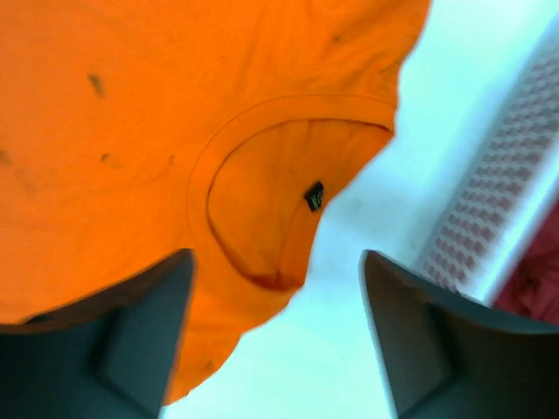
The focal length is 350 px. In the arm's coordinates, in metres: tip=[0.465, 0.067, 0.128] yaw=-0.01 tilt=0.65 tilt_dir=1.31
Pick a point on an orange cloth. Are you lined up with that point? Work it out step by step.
Orange cloth: at (168, 126)
Where the gripper would land if lowered vertically: (251, 204)
Error right in the picture ≈ -0.056 m
Error up in the picture ≈ 0.057 m
Picture right, in the arm's axes = (cos(yaw), sin(yaw)) = (cos(-0.01), sin(-0.01)) = (1.000, -0.010)
Picture up, in the arm's axes = (-sin(yaw), cos(yaw)) = (0.010, 1.000)
Move = error right × picture right + error up × picture up = -0.056 × (1.000, -0.010) + 0.057 × (0.010, 1.000) = (-0.055, 0.058) m
Goal = tip + move = (0.465, 0.067) + (-0.055, 0.058) = (0.410, 0.125) m
Length of the move = √((-0.055)² + 0.058²) = 0.080 m
Lined up (within 0.02 m)? 0.080 ≥ 0.02, so no
